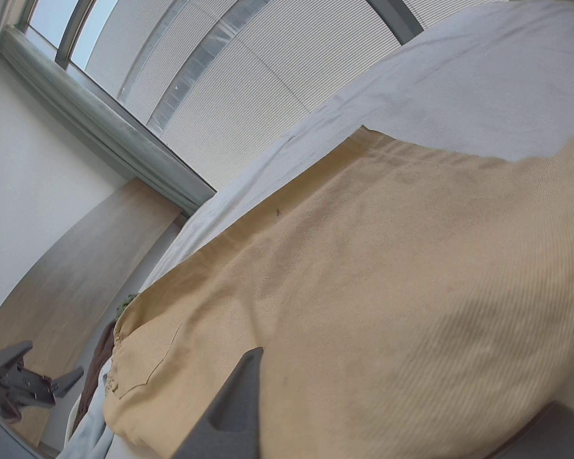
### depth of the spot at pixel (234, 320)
12.3 centimeters

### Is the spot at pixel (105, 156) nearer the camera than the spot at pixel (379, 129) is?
no

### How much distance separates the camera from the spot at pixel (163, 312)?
21.1 centimeters

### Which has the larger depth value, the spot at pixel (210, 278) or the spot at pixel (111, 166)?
the spot at pixel (111, 166)

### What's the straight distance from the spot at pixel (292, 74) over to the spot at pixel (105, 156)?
124.4 centimeters

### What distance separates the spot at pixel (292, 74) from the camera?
91.7 centimeters

